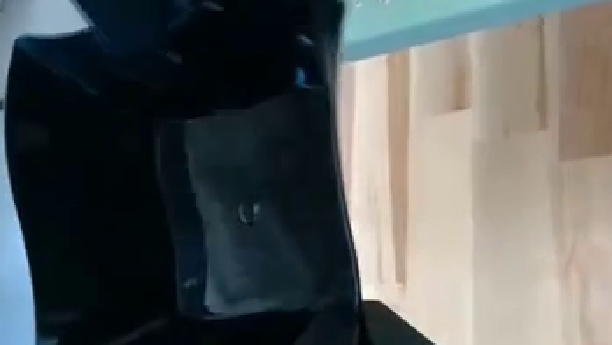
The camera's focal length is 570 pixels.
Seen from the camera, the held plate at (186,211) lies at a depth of 0.15 m.
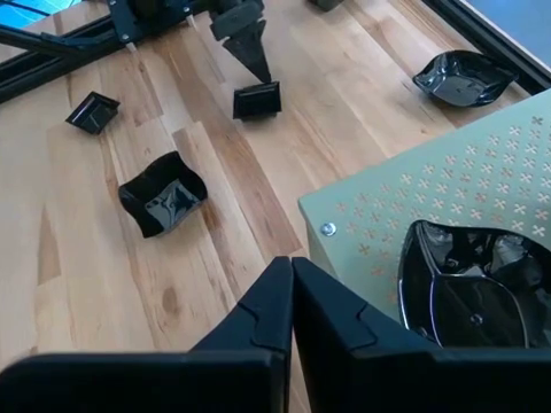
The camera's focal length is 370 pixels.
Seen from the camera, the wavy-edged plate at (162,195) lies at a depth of 0.44 m.
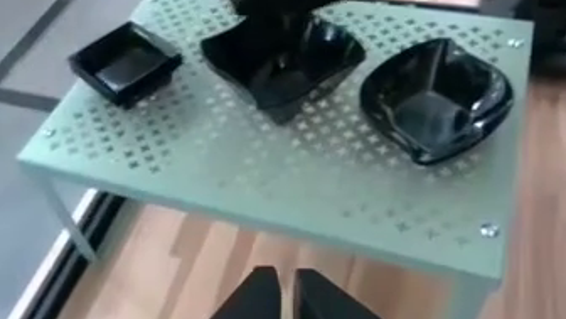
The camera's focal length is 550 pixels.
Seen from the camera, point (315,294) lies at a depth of 0.09 m.
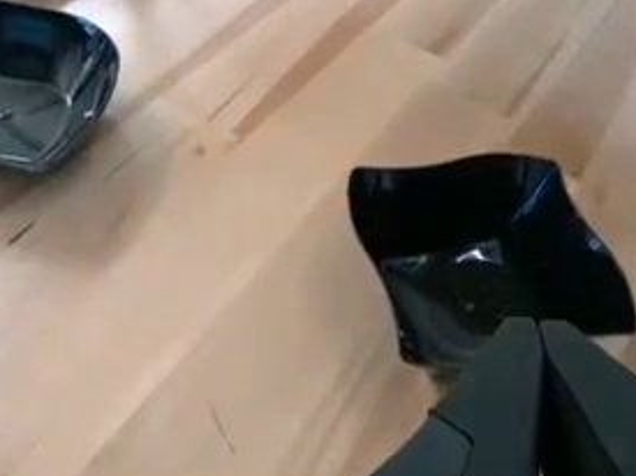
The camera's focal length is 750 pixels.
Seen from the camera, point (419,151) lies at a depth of 0.34 m.
